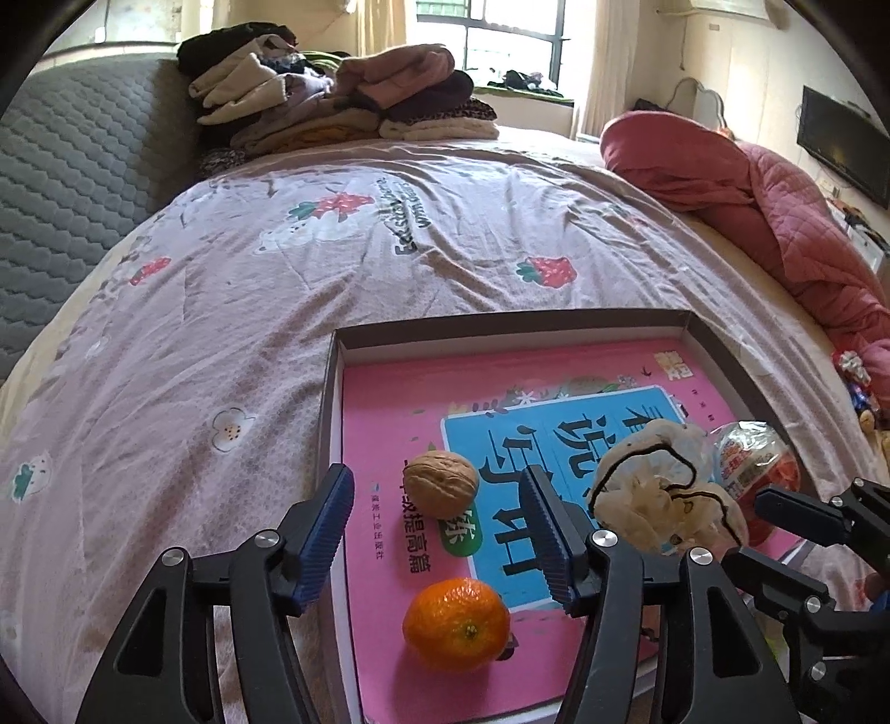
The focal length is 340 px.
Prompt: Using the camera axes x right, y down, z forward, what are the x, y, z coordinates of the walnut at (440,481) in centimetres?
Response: (0.0, 4.3, 14.6)

